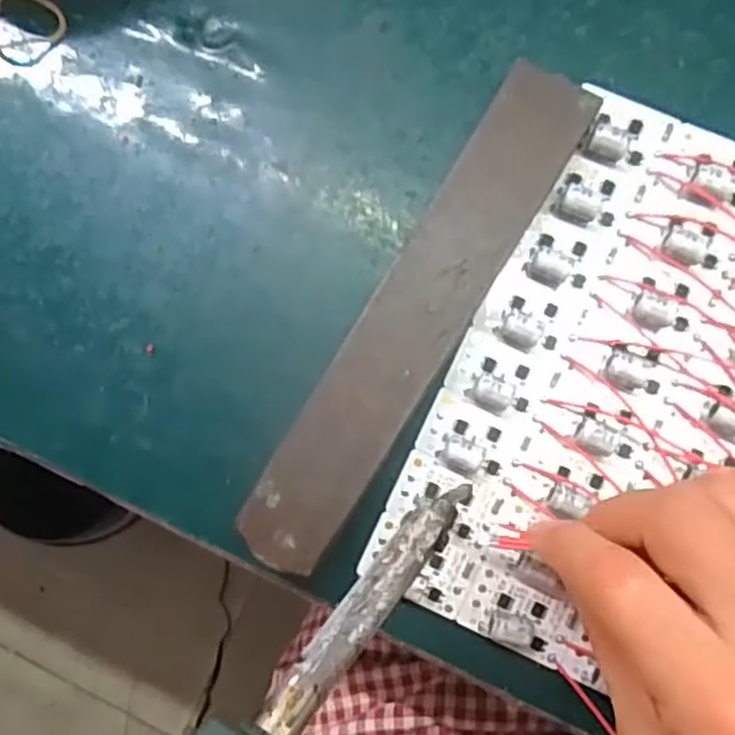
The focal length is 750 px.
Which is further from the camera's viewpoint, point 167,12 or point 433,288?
point 167,12

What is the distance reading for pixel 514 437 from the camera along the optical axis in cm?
27.8

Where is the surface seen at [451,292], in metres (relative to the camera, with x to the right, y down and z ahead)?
(0.029, -0.026, 0.272)

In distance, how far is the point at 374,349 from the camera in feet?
0.89

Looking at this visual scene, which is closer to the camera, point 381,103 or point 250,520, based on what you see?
point 250,520

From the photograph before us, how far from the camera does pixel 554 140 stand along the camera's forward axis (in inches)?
11.03

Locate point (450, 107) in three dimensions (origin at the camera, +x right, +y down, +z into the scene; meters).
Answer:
(0.031, -0.099, 0.300)

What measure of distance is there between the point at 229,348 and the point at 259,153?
0.252 ft

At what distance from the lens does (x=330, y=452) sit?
26.3 centimetres

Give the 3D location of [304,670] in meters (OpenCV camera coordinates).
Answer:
(-0.016, 0.079, 0.191)

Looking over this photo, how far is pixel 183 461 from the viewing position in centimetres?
28.2

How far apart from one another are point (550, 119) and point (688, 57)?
66 mm

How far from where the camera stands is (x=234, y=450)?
0.927ft

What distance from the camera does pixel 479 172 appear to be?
280 millimetres

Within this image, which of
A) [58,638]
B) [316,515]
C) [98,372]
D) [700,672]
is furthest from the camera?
[58,638]

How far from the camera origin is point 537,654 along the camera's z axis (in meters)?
0.27

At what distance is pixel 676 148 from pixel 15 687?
1062 mm

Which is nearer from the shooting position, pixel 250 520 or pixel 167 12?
pixel 250 520

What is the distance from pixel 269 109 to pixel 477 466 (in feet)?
0.53

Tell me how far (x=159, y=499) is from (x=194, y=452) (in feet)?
0.07

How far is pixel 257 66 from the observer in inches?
12.09

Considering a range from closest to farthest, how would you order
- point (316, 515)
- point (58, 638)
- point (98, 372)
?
point (316, 515) → point (98, 372) → point (58, 638)

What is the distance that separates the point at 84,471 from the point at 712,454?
0.23 meters
